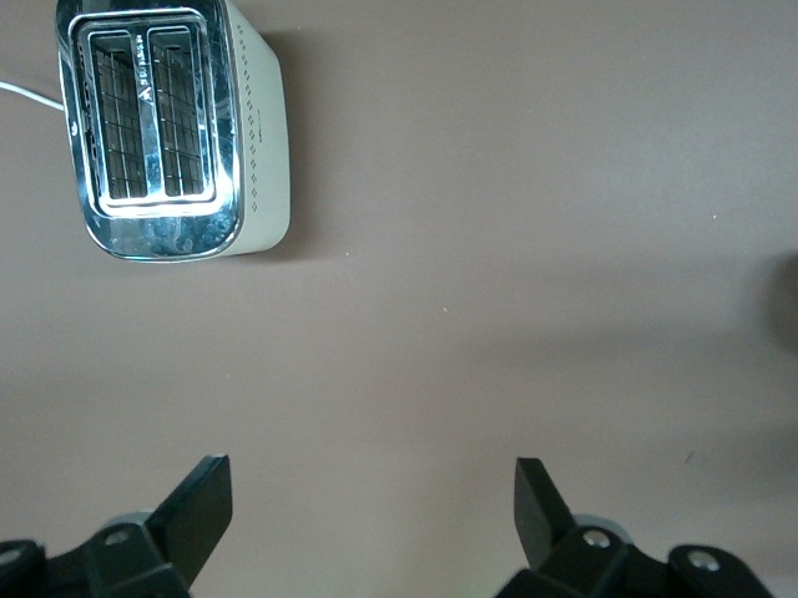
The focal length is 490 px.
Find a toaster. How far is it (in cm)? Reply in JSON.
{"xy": [172, 81], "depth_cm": 44.3}
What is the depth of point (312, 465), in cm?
64.3
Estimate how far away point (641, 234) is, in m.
0.582
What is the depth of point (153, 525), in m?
0.116
